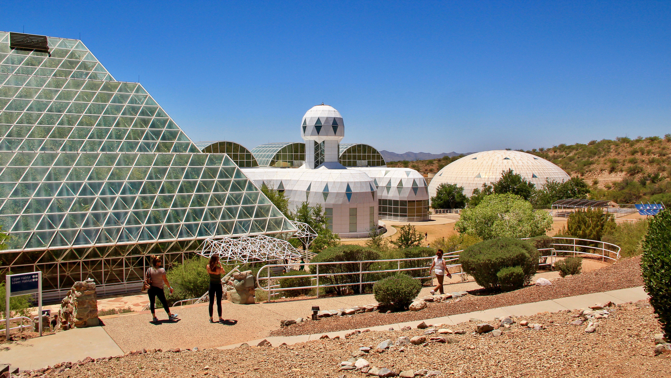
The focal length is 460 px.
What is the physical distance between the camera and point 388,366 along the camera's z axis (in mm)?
6430

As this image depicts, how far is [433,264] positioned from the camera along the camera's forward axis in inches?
536

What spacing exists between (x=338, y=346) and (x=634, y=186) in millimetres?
67009

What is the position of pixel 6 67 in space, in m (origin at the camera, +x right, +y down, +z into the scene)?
(-19.76, -7.28, 27.62)

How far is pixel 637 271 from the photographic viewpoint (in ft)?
39.4

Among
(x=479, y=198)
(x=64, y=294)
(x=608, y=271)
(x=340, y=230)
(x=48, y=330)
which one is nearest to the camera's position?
(x=48, y=330)

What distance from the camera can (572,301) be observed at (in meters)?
9.85

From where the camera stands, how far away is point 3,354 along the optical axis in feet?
26.1

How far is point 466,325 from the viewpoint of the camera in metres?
8.41

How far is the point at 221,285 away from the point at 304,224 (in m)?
15.5

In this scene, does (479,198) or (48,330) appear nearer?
(48,330)

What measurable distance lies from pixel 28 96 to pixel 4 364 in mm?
24272

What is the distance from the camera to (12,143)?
23.7 metres

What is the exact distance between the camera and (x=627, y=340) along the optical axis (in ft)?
23.0

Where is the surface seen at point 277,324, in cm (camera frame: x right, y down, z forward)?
(-127, 296, 1006)

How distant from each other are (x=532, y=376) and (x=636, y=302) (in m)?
4.73

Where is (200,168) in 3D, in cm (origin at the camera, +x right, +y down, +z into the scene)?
(-701, -108, 2386)

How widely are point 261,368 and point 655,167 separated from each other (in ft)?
276

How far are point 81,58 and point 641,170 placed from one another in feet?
254

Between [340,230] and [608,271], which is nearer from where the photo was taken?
[608,271]

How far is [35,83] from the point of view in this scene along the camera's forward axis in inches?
1074

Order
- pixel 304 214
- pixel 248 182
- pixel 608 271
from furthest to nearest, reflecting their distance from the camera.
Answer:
pixel 304 214
pixel 248 182
pixel 608 271

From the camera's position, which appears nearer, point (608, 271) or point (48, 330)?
point (48, 330)
